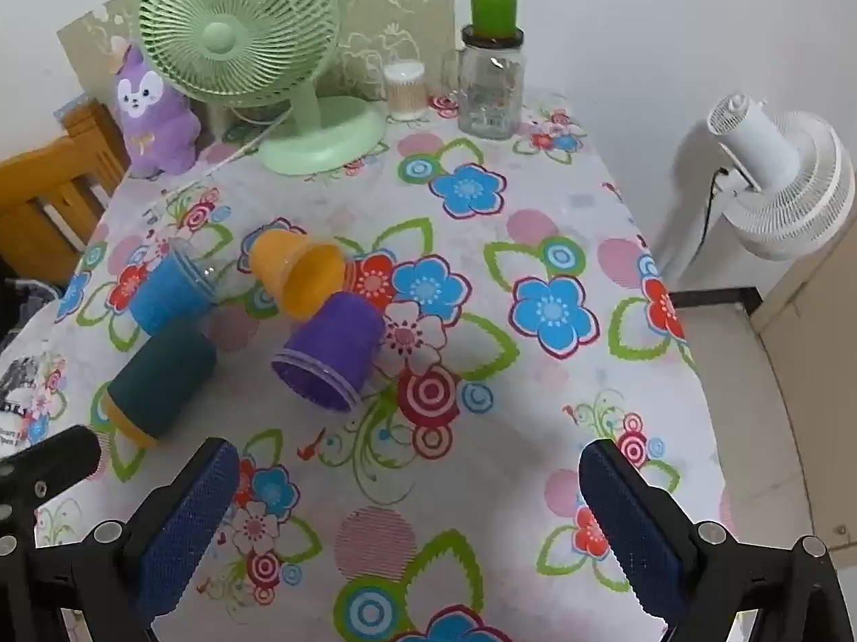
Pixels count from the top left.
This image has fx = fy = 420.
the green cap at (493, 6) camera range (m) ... 0.351
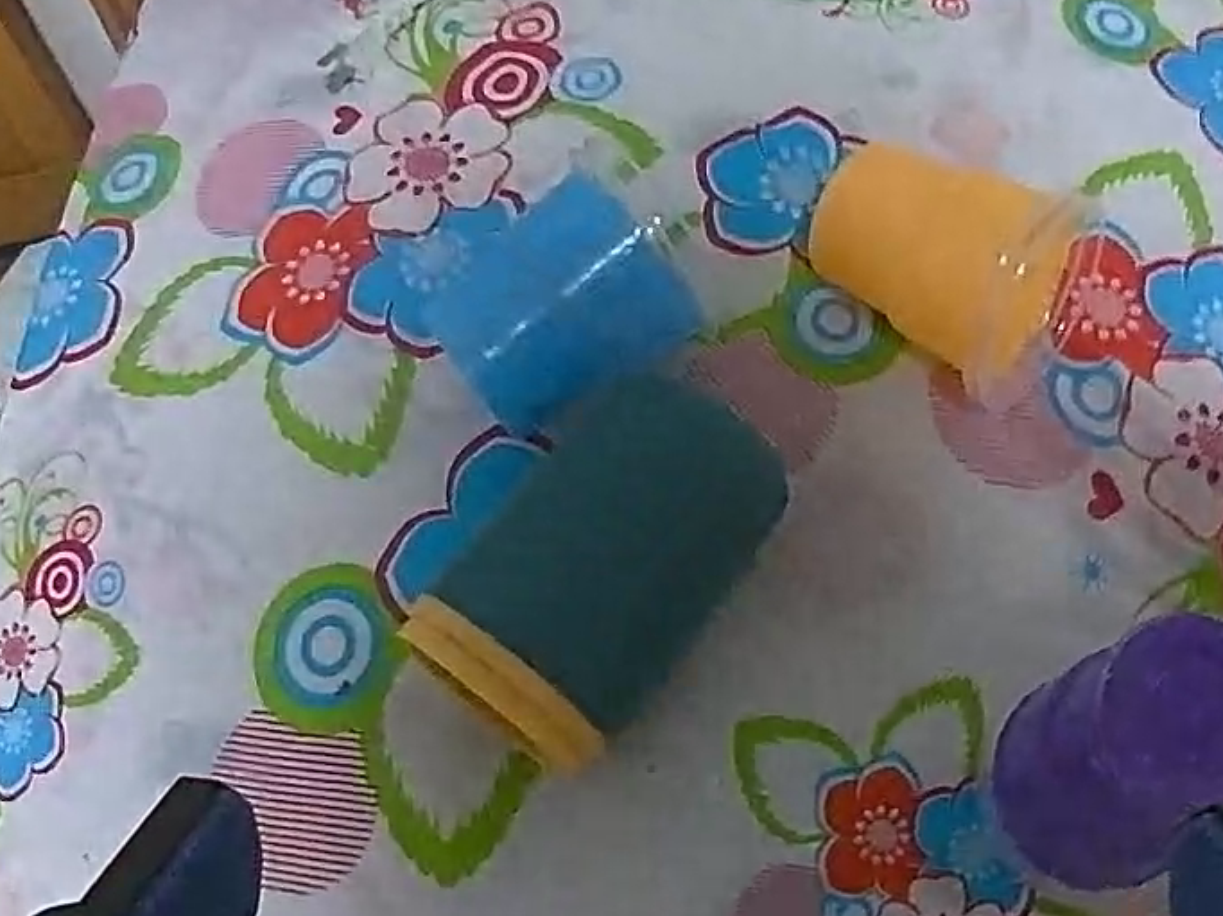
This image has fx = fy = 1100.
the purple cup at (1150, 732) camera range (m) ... 0.241
